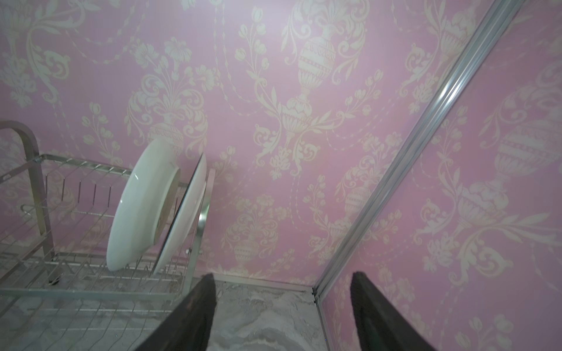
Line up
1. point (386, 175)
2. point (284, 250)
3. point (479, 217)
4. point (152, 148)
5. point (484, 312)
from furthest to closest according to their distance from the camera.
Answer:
point (284, 250)
point (386, 175)
point (479, 217)
point (484, 312)
point (152, 148)

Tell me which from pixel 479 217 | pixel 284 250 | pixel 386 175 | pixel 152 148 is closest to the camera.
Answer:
pixel 152 148

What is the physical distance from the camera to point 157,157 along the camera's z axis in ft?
0.929

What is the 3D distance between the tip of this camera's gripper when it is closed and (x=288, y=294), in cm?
70.7

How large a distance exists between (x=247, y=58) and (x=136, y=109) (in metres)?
0.268

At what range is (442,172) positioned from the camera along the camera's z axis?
0.467m

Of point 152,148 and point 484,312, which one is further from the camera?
point 484,312

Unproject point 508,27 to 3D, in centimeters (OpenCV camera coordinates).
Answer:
(47.5, -28.3, 41.4)

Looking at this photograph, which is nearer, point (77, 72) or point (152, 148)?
point (152, 148)

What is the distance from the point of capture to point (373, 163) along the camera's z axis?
0.567 meters

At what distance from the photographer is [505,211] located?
1.144 ft

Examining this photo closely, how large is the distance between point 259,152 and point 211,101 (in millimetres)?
158

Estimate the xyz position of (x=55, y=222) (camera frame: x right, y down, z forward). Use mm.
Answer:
(-612, 130, 531)

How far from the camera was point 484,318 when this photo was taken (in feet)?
1.120

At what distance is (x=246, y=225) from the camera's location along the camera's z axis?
61.3cm

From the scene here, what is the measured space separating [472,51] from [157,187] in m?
0.683

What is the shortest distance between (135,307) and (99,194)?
290mm

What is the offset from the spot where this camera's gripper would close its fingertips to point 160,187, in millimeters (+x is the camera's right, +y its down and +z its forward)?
(-173, -28, 186)

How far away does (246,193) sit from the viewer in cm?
56.3

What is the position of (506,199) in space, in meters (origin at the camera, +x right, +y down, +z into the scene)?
(0.400, 0.046, 0.351)

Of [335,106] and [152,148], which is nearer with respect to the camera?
[152,148]

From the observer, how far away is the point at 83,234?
1.823 ft

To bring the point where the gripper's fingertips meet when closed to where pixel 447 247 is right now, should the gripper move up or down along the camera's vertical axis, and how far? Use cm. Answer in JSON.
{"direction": "down", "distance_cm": 10.2}

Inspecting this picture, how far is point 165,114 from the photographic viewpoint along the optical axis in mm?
450

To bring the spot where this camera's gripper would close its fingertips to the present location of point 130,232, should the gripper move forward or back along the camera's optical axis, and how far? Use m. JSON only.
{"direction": "forward", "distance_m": 0.157}

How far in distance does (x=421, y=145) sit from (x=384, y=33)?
0.278 metres

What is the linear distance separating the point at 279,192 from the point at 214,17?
408 millimetres
